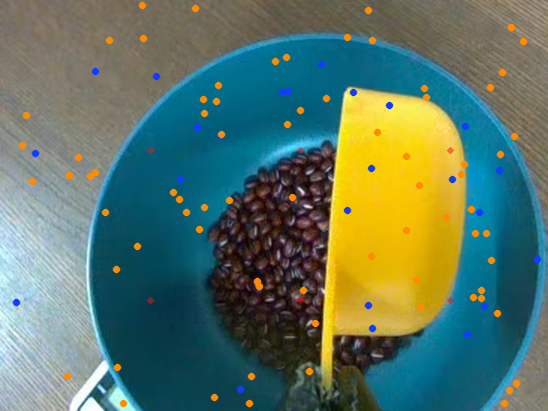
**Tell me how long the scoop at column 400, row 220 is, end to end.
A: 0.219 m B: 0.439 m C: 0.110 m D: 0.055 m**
D: 0.055 m

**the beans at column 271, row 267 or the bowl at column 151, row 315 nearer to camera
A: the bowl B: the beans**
A: the bowl

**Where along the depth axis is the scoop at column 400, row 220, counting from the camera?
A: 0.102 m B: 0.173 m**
A: 0.102 m

